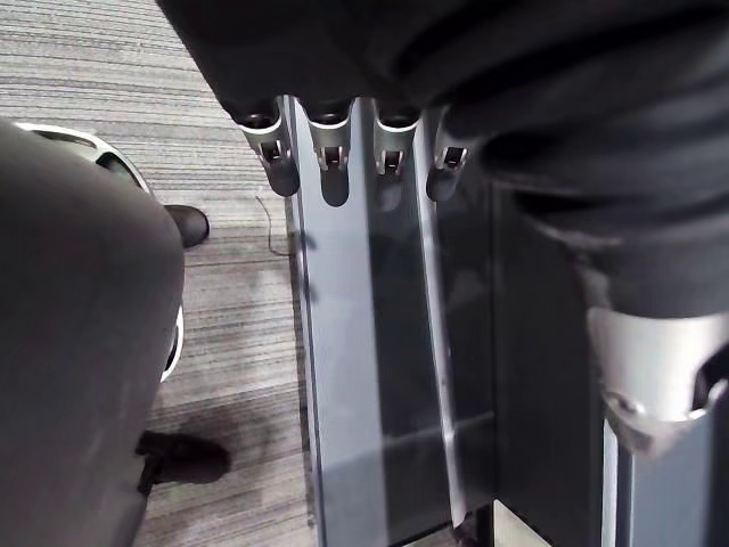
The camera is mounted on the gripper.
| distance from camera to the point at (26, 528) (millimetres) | 88 |
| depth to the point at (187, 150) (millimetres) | 547 |
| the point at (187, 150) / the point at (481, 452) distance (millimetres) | 681 |
